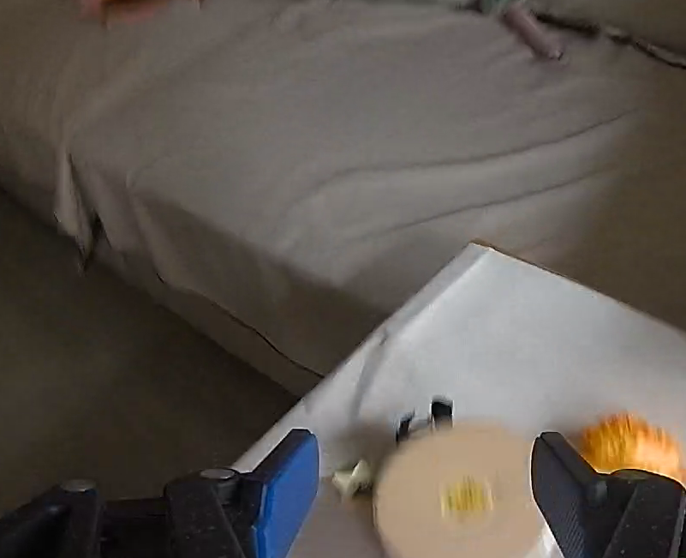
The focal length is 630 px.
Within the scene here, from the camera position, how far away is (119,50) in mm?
1170

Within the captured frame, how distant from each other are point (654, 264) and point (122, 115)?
32.37 inches

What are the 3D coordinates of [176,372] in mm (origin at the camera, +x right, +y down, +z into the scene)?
(-302, 166, 1120)

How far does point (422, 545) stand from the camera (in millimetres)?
225

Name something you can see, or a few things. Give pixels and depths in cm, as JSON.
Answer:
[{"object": "grey sofa", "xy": [329, 101], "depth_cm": 82.6}, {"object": "orange fuzzy ball", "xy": [641, 448], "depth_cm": 30.4}, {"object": "tall orange-labelled jar", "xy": [466, 508], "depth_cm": 23.1}, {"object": "table", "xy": [543, 333], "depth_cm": 40.4}]

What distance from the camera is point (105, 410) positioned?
3.610ft

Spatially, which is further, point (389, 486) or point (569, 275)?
point (569, 275)

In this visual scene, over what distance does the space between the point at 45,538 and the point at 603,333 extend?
0.38 m

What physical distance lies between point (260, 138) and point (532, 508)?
663 millimetres

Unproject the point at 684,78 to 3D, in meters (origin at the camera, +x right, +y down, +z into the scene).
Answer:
(0.439, -0.267, 0.721)

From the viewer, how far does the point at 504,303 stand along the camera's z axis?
1.408ft

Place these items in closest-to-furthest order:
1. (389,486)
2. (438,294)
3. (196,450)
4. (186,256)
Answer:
(389,486)
(438,294)
(186,256)
(196,450)

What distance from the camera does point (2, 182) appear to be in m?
1.58

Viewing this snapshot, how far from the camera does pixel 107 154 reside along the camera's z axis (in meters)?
0.91

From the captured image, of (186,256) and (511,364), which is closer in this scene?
(511,364)

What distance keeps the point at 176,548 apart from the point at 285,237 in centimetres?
60.6

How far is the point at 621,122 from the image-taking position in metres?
0.67

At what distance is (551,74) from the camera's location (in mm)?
767
